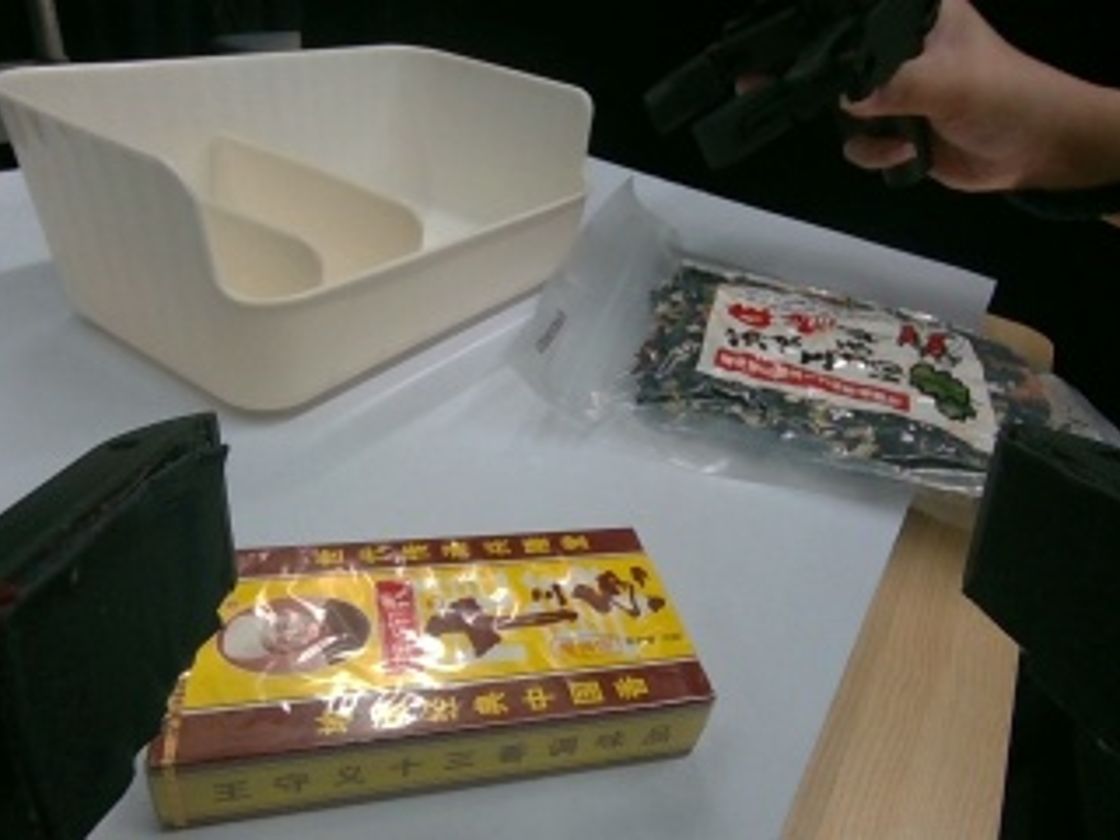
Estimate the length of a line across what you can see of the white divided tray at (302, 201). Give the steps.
Actual size: about 22.6 cm
Opposite edges: (49, 244), (580, 212)
Size in the image = sqrt((580 - 49)^2 + (244 - 212)^2) = 532 px
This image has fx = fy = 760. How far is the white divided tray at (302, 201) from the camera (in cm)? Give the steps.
Depth = focal length * actual size / size in the image = 760 * 22.6 / 532 = 32.3 cm
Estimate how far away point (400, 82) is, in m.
0.42
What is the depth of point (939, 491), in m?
0.28
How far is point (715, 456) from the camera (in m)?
0.29
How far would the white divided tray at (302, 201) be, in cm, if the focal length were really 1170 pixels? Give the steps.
Depth = focal length * actual size / size in the image = 1170 * 22.6 / 532 = 49.7 cm
